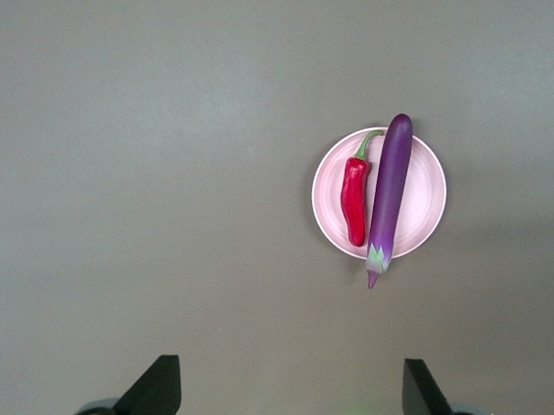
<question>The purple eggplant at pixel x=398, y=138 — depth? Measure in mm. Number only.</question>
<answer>508</answer>
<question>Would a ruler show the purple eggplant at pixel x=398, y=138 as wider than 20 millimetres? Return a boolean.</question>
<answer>True</answer>
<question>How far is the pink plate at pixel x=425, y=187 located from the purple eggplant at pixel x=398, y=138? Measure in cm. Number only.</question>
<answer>10.1</answer>
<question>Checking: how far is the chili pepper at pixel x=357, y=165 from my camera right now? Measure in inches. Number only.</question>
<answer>21.2</answer>
